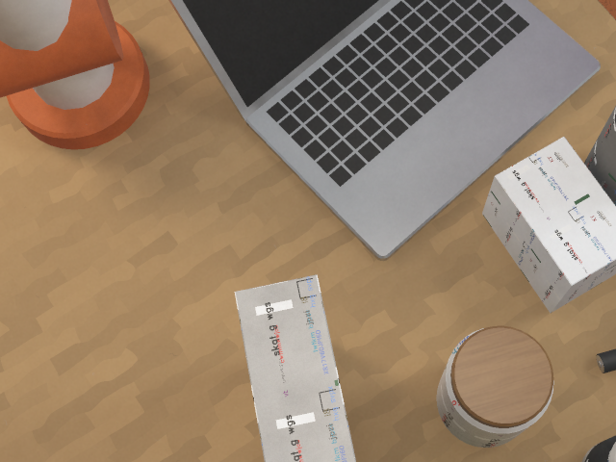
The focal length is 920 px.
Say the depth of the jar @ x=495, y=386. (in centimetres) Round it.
71 cm

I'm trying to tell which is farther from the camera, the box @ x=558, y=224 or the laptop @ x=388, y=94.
The laptop

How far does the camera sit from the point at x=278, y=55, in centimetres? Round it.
92 cm

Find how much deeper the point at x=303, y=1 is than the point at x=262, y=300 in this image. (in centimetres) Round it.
26 cm

